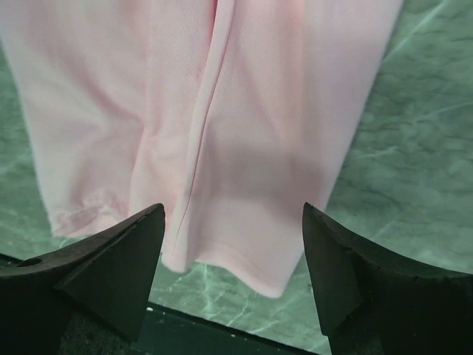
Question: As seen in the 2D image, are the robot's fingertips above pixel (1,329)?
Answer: yes

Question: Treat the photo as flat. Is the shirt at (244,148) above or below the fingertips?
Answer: above

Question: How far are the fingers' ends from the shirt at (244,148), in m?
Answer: 0.040 metres

